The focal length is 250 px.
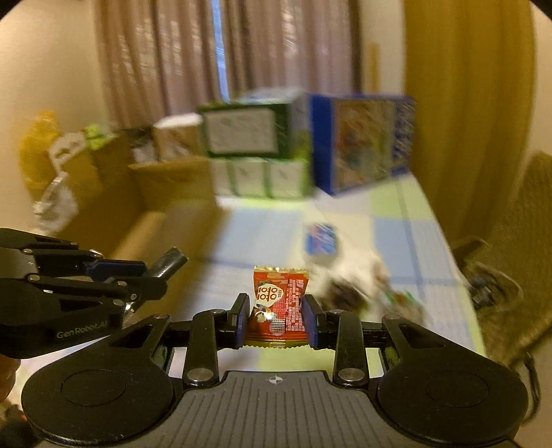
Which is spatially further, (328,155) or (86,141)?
(86,141)

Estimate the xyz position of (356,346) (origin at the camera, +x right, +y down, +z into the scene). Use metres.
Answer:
(0.024, 0.033, 0.070)

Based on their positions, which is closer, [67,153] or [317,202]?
[317,202]

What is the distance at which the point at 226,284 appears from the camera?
397 millimetres

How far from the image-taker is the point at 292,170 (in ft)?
1.75

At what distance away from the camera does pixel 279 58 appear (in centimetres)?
120.7

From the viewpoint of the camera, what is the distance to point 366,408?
44mm

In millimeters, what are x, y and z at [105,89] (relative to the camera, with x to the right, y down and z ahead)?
(-1297, -1137, 1403)

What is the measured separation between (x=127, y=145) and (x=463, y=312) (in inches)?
65.27

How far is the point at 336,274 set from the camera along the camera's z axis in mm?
372

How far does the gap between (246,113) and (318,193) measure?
0.25 metres

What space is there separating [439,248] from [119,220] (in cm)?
65.3

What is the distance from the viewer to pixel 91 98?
1424 mm

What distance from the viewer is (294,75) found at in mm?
1238

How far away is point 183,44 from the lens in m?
1.20

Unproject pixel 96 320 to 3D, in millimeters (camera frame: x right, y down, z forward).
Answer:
(-93, 43, 105)

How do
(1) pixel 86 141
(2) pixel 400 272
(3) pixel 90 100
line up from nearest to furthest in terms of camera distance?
(2) pixel 400 272, (1) pixel 86 141, (3) pixel 90 100

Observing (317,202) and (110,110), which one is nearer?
(317,202)

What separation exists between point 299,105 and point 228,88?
1.06m

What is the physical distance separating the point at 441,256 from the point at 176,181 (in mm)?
550

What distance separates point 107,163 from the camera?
43.04 inches

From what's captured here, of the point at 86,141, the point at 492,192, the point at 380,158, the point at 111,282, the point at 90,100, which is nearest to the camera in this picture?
the point at 111,282

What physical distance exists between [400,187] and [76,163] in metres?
1.40
